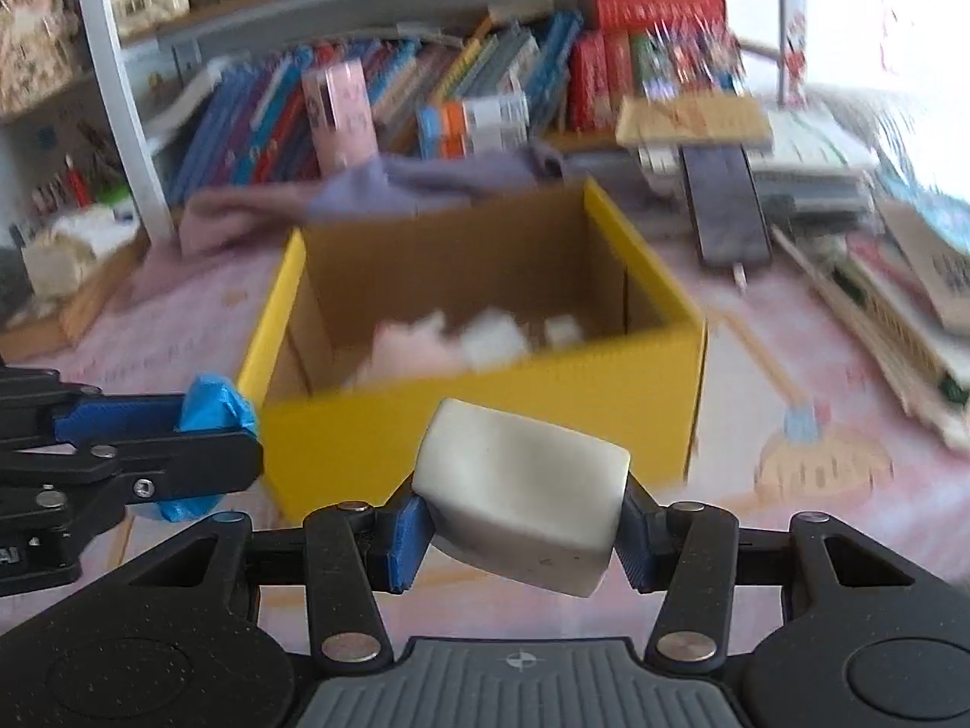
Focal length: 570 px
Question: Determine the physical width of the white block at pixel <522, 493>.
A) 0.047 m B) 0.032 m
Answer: A

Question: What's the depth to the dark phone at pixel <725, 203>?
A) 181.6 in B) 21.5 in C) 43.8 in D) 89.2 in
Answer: B

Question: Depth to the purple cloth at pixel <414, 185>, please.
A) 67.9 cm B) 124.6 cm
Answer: A

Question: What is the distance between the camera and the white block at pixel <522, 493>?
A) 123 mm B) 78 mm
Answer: A

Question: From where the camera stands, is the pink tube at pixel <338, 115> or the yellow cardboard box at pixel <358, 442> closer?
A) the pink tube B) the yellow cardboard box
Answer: B

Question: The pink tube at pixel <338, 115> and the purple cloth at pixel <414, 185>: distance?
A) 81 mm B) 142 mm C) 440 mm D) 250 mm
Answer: B

